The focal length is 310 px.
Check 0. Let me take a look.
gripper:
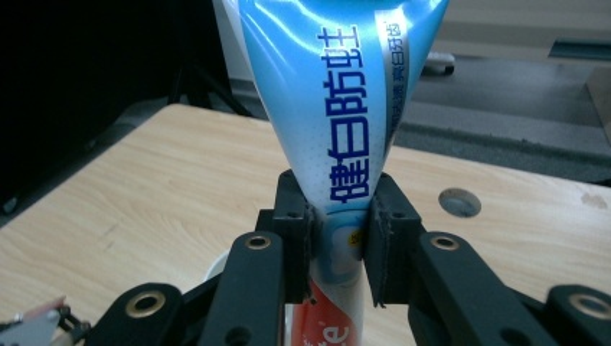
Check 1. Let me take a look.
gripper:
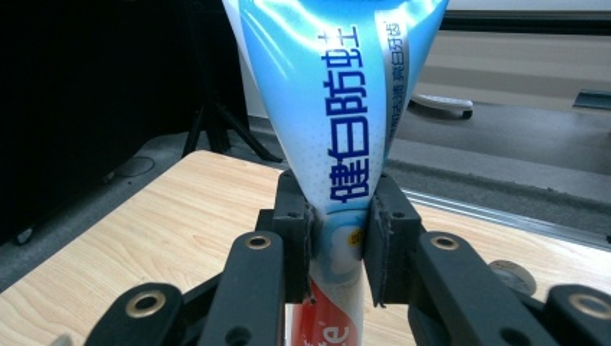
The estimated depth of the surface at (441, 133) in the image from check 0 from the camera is 146 centimetres.
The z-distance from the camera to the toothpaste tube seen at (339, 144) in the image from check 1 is 8 centimetres.
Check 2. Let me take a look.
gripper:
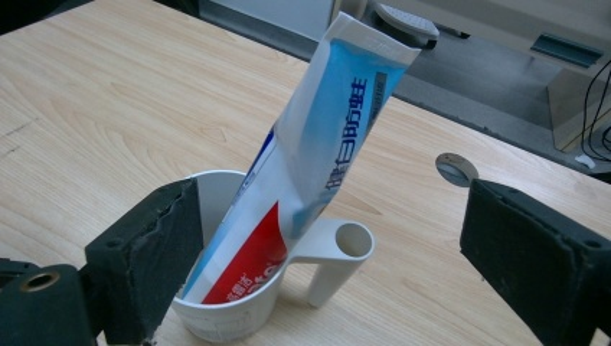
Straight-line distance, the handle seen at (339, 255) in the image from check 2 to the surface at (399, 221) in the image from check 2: 16 centimetres.
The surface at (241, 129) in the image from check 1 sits 160 centimetres from the camera.
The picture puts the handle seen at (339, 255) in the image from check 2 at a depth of 15 centimetres.
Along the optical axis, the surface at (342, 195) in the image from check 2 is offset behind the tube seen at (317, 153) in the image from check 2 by 19 centimetres.
